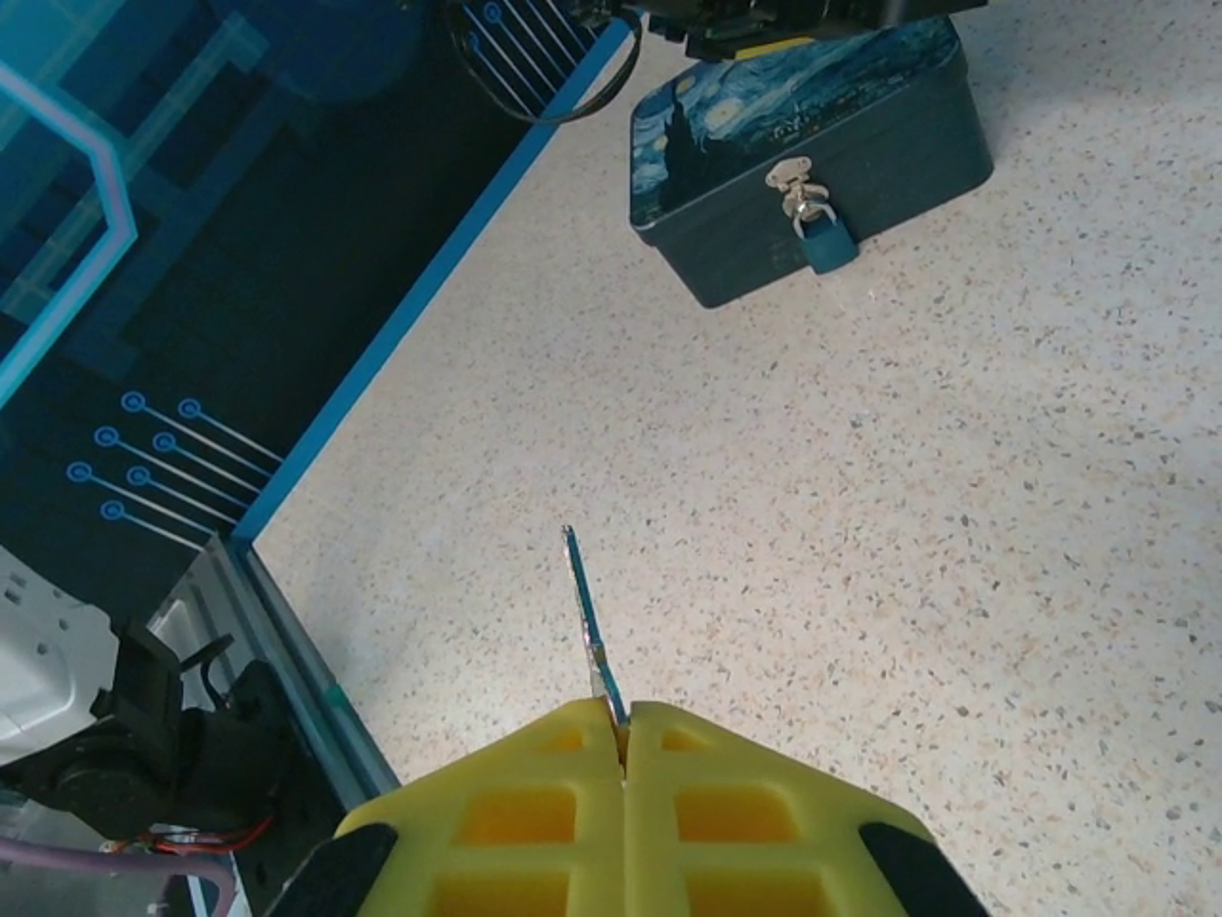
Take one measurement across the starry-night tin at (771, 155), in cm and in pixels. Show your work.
Actual size: about 17.2 cm
Edge pixels: (630, 221), (967, 66)
Size in the image = sqrt((967 - 630)^2 + (221 - 66)^2) = 371 px
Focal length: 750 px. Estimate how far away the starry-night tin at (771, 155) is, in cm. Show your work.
Depth = focal length * actual size / size in the image = 750 * 17.2 / 371 = 34.8 cm
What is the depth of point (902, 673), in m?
0.280
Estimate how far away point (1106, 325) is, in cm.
30.0
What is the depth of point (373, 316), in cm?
73.8
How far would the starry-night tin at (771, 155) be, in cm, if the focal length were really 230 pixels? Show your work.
Depth = focal length * actual size / size in the image = 230 * 17.2 / 371 = 10.7 cm
